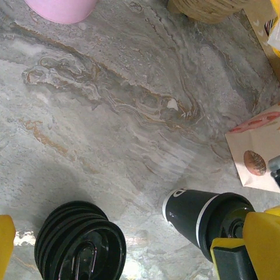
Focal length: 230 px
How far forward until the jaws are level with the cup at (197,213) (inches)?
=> 5.9 in
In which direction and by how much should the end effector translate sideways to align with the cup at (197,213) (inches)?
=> 3.5 in right
